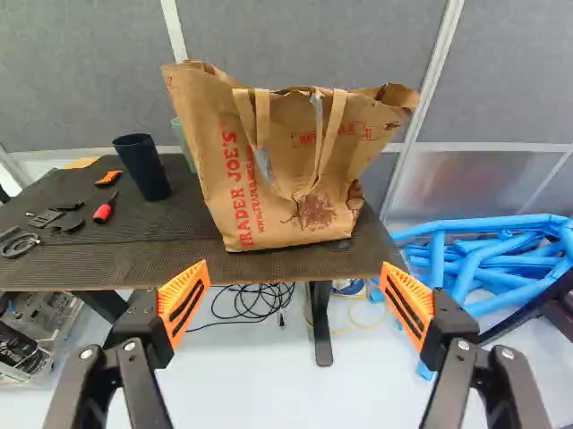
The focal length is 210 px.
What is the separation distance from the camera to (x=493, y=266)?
1.041 meters

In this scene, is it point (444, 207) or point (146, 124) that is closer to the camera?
point (146, 124)

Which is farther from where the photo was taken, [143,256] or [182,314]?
[143,256]

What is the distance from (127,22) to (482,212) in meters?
1.718

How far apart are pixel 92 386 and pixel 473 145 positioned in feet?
4.043

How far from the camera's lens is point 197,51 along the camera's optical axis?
0.674 m

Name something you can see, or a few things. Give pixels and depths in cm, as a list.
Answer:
- red-handled screwdriver [105,211]: 54.4 cm
- bench [81,268]: 43.0 cm
- orange cutter [109,178]: 68.0 cm
- paper bag [295,170]: 41.4 cm
- dark cup [143,168]: 54.4 cm

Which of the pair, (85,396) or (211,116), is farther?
(211,116)

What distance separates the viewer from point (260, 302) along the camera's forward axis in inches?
41.74

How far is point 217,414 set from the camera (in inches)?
29.01

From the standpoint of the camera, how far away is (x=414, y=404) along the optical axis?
0.744 m

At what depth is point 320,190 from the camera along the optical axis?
471mm

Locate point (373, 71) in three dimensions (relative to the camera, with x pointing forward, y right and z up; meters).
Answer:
(0.717, 0.267, 0.517)

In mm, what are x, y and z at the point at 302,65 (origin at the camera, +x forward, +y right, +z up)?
(707, 24, 526)

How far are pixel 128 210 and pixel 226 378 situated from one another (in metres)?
0.705

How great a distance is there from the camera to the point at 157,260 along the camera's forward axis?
1.460 ft

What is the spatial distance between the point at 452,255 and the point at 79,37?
174.2 cm

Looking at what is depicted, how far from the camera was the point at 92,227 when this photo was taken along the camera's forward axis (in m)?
0.522
